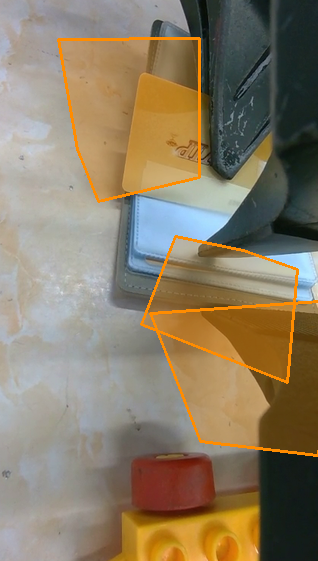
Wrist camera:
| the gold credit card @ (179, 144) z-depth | 16 cm |
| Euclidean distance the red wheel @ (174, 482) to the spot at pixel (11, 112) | 17 cm |
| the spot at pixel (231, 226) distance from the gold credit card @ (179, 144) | 7 cm |
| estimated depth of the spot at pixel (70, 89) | 18 cm |
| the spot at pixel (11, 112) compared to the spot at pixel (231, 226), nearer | the spot at pixel (231, 226) |
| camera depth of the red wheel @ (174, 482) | 10 cm |
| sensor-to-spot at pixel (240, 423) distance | 14 cm |
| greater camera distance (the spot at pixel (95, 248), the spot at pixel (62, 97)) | the spot at pixel (62, 97) |
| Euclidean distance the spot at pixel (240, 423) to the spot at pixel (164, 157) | 12 cm |
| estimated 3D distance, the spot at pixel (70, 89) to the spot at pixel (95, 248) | 10 cm |
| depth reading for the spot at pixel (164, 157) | 16 cm |
